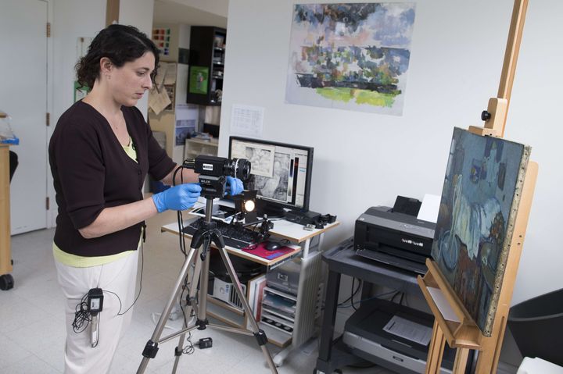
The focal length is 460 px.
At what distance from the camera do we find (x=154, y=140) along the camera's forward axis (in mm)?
1902

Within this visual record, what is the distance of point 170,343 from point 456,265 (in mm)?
1791

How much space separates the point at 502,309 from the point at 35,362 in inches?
87.5

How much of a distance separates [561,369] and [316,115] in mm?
1773

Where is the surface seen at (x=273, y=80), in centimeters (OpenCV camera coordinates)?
(-5, -68, 292)

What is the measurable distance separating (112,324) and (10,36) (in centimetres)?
312

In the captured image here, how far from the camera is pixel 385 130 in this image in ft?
8.52

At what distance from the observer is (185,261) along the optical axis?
5.68 feet

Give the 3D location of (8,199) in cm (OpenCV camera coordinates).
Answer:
(-177, 8, 298)

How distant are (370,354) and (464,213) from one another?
1.17 m

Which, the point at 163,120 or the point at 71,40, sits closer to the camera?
the point at 71,40

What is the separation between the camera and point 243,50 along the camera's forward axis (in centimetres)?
302

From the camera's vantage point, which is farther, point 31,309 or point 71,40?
point 71,40

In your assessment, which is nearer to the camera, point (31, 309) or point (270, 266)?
point (270, 266)

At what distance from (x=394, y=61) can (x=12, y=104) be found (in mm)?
3088

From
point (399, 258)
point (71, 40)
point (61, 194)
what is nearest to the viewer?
point (61, 194)

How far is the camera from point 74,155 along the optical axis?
4.48ft

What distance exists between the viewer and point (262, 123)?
300 cm

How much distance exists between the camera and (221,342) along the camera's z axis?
2.64 meters

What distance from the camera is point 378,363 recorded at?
222cm

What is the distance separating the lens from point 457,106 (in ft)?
7.80

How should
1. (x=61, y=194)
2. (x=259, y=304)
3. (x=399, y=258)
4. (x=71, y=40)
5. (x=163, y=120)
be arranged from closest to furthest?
(x=61, y=194)
(x=399, y=258)
(x=259, y=304)
(x=71, y=40)
(x=163, y=120)

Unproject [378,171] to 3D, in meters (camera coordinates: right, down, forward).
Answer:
(0.56, -0.09, 2.64)
